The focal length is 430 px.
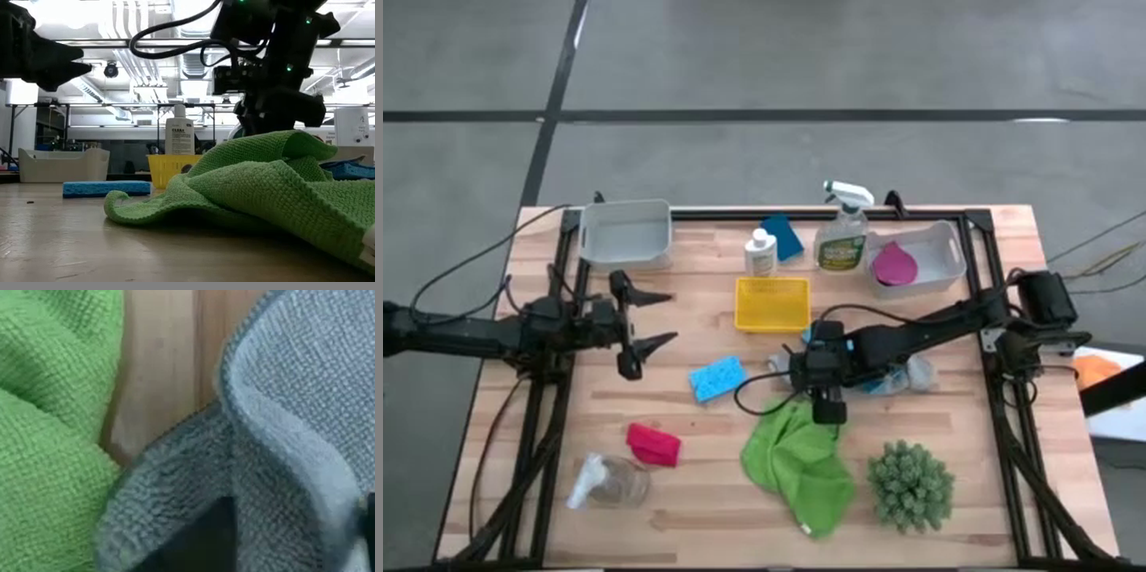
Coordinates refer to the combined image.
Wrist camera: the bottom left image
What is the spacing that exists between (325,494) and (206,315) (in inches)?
2.75

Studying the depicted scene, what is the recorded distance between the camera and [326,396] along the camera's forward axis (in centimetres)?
11.0

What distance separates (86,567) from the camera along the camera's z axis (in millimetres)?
119

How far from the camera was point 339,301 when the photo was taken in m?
0.11

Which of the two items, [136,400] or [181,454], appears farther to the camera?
[136,400]

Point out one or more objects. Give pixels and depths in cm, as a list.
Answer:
- grey cloth (301, 462): 9.5 cm

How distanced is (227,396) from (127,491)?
0.115ft

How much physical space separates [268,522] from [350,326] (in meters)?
0.06

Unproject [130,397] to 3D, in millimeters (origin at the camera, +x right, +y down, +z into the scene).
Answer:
(-17, -10, 135)

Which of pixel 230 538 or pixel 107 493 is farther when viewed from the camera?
pixel 107 493

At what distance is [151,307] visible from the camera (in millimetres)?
135

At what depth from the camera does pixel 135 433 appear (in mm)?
135

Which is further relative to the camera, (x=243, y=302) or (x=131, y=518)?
(x=243, y=302)

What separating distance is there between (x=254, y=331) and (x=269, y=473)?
35 mm

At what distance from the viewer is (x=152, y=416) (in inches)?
5.32

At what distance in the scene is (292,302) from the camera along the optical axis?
0.348 feet

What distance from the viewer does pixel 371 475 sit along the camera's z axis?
113 millimetres

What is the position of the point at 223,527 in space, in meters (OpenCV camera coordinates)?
(0.007, 0.019, 0.086)
